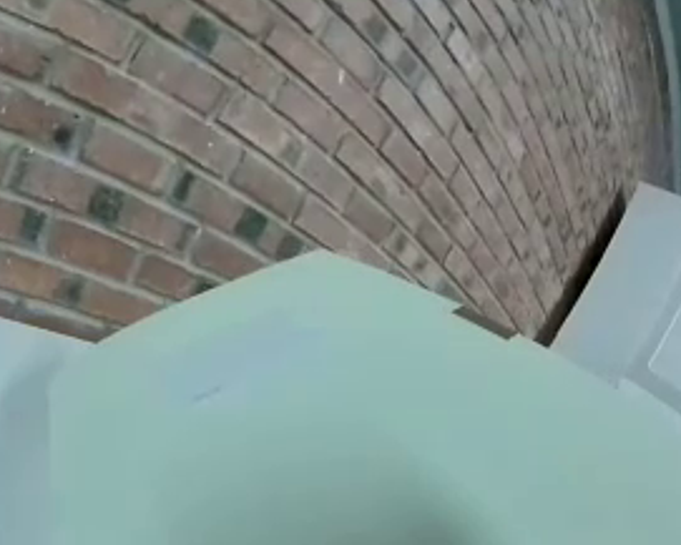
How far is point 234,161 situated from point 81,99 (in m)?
0.201

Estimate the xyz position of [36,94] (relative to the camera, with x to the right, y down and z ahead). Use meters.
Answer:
(-0.300, -0.219, 0.334)

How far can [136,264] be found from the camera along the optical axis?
0.451 meters

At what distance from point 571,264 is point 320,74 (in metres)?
1.139

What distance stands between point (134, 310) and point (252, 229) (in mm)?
201

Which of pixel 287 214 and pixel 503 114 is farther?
pixel 503 114

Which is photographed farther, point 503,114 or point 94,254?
point 503,114

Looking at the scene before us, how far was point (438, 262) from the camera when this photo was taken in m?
0.837

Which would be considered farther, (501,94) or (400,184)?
(501,94)

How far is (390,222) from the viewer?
2.338 ft

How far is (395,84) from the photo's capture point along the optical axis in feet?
2.072

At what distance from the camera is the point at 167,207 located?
0.460 meters

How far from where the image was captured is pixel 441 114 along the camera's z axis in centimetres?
71.0

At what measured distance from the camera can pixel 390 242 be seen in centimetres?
72.8

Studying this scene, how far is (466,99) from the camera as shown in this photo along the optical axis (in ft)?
2.432

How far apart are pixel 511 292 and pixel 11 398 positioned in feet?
3.775

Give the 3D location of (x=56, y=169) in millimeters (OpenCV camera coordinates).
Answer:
(-302, -138, 365)
